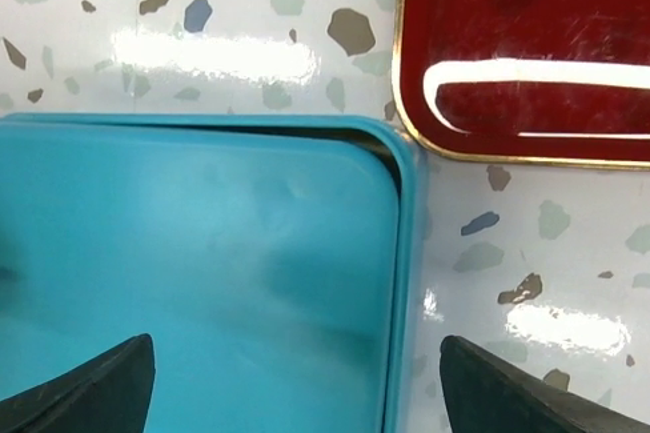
What left-right shift would put the TCP in line with the rounded teal plastic box at pixel (253,241), in cm? Answer in a sentence. Answer: Compared with the fingertips, the rounded teal plastic box at pixel (253,241) sits off to the side by 1.5cm left.
What left-right shift would put the TCP in line with the lid at pixel (537,59), in cm? Answer in a sentence. Answer: Compared with the fingertips, the lid at pixel (537,59) sits off to the side by 9.0cm right.
